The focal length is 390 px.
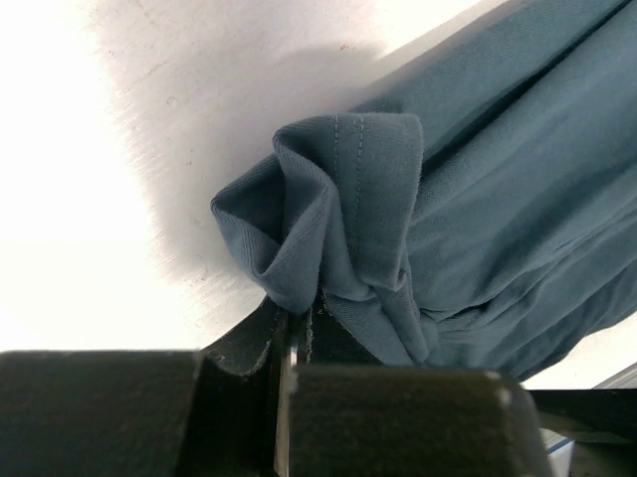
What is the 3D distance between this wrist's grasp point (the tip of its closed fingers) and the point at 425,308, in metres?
0.06

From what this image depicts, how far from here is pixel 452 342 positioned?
0.19m

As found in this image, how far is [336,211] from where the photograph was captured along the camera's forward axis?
11.4cm

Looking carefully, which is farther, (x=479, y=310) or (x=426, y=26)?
(x=479, y=310)

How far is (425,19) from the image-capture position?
112mm

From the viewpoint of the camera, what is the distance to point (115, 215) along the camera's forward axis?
0.388 ft

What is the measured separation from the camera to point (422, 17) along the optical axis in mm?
112

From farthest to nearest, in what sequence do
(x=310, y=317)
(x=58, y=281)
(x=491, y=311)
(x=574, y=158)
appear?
(x=491, y=311) > (x=574, y=158) > (x=58, y=281) > (x=310, y=317)

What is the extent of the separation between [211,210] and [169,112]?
0.099ft

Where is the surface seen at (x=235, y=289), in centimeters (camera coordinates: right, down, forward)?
(-3.1, 1.9, 15.0)

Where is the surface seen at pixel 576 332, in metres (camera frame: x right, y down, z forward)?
(0.154, 0.054, 0.228)

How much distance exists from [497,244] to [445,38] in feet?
0.29

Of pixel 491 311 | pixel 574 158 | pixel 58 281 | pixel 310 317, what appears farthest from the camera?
pixel 491 311

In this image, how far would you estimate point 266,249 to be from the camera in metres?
0.12

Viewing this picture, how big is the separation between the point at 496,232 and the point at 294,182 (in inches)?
3.81

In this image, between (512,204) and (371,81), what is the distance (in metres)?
0.08

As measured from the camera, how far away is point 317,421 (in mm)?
30

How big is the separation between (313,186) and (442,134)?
52 mm

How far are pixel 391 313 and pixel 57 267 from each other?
0.392ft

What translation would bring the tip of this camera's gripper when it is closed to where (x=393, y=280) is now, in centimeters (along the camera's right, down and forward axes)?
(3.2, -0.4, -1.6)

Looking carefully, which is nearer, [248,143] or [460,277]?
[248,143]

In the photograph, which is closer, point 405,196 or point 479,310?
point 405,196

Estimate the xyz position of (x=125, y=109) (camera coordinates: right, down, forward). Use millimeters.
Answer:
(-51, -35, 103)

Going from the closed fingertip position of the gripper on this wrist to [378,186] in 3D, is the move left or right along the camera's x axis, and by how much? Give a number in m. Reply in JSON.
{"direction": "right", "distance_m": 0.023}

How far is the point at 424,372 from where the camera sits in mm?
32

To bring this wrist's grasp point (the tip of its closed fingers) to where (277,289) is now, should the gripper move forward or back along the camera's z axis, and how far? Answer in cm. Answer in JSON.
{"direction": "back", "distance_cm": 3.9}

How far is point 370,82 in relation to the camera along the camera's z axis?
11.8cm
